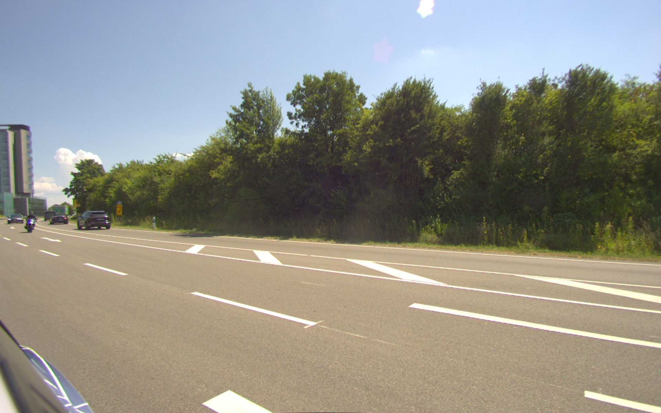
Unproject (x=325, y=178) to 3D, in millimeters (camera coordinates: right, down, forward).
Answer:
(-3, -1767, 22967)

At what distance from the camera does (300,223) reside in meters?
22.0

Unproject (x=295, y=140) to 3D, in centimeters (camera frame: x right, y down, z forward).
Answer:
(-225, -476, 2598)

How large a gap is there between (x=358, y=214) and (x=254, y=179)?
32.3ft

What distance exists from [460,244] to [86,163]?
80237 millimetres

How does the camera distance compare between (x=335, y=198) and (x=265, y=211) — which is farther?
(x=265, y=211)

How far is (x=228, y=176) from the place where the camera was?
27920 mm

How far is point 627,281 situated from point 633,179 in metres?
10.4

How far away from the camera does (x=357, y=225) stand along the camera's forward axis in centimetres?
1884

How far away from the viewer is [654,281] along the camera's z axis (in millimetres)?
7002

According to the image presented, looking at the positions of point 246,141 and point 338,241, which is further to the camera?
point 246,141

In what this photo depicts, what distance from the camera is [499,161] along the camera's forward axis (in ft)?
52.7

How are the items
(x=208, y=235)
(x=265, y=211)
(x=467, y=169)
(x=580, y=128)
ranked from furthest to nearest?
(x=265, y=211)
(x=208, y=235)
(x=467, y=169)
(x=580, y=128)

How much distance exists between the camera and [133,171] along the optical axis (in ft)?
167

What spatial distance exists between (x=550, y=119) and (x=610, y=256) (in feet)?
28.1

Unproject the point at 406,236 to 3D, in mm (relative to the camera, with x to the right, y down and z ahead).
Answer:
(3892, 1438, 16489)

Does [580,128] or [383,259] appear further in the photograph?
[580,128]

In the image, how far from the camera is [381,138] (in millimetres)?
17377

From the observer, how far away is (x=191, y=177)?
3361 centimetres

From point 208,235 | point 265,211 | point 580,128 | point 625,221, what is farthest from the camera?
point 265,211

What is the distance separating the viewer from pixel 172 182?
111 feet

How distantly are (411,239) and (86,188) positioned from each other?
217 feet

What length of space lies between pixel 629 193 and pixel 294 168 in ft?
58.8
